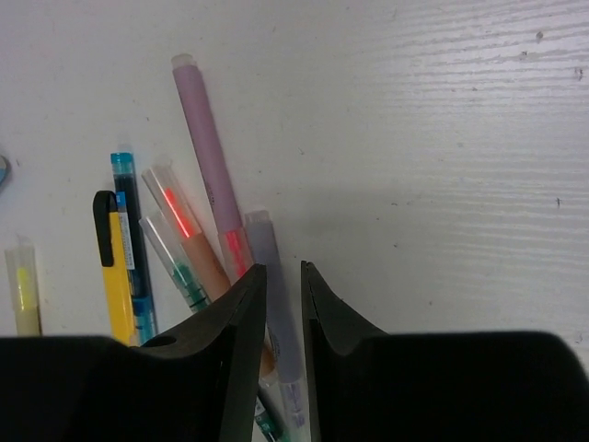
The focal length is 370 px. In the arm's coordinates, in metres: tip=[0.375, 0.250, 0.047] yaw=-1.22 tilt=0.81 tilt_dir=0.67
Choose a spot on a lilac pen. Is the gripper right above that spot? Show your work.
Lilac pen: pixel (264, 244)
Where the gripper would land: (297, 261)
Error right in the image ≈ -0.015 m
Error up in the image ≈ 0.008 m
Image right, in the arm's axes = (cos(yaw), sin(yaw)) = (cos(-1.22), sin(-1.22)) = (0.344, -0.939)
Image up, in the arm's axes = (-sin(yaw), cos(yaw)) = (0.939, 0.344)
Move = error right · image right + error up · image up = -0.015 · (0.344, -0.939) + 0.008 · (0.939, 0.344) = (0.002, 0.017) m
Goal = tip + move = (0.375, 0.250) + (0.002, 0.017) = (0.377, 0.267) m
Distance to move = √(0.002² + 0.017²) = 0.017 m
Lined up (within 0.02 m)? 0.017 < 0.02, so yes
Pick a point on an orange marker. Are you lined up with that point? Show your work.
Orange marker: pixel (188, 230)
Where the gripper would land: (297, 261)
Error right in the image ≈ -0.054 m
Error up in the image ≈ 0.013 m
Image right, in the arm's axes = (cos(yaw), sin(yaw)) = (cos(-1.22), sin(-1.22)) = (0.344, -0.939)
Image up, in the arm's axes = (-sin(yaw), cos(yaw)) = (0.939, 0.344)
Move = error right · image right + error up · image up = -0.054 · (0.344, -0.939) + 0.013 · (0.939, 0.344) = (-0.006, 0.055) m
Goal = tip + move = (0.375, 0.250) + (-0.006, 0.055) = (0.369, 0.305) m
Distance to move = √((-0.006)² + 0.055²) = 0.055 m
Lined up (within 0.02 m)? 0.055 ≥ 0.02, so no
